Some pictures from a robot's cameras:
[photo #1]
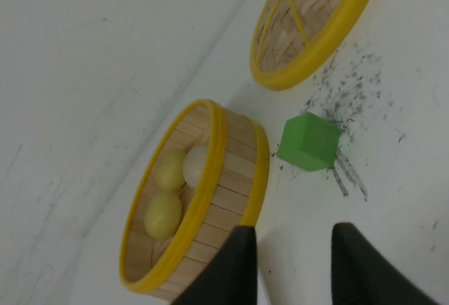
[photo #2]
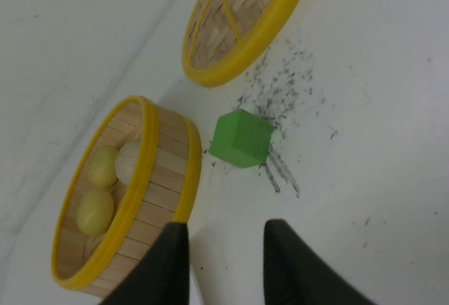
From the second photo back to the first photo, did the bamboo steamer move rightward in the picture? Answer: yes
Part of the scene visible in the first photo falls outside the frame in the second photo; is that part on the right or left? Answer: left
